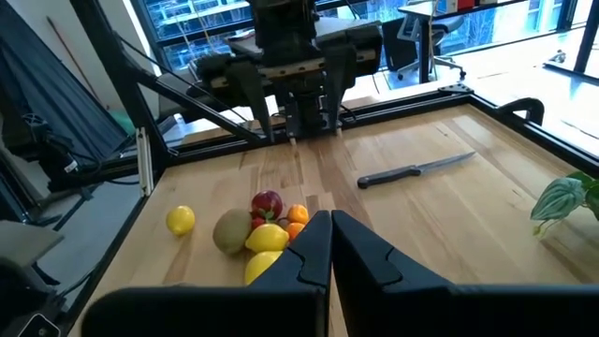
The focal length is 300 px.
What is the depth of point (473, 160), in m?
0.508
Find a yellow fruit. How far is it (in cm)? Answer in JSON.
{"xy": [269, 237], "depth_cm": 39.5}
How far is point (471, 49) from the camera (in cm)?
336.1
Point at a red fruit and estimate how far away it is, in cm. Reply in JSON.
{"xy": [267, 202], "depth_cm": 45.5}
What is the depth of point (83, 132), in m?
2.609
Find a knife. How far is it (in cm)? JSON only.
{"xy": [389, 176], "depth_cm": 50.2}
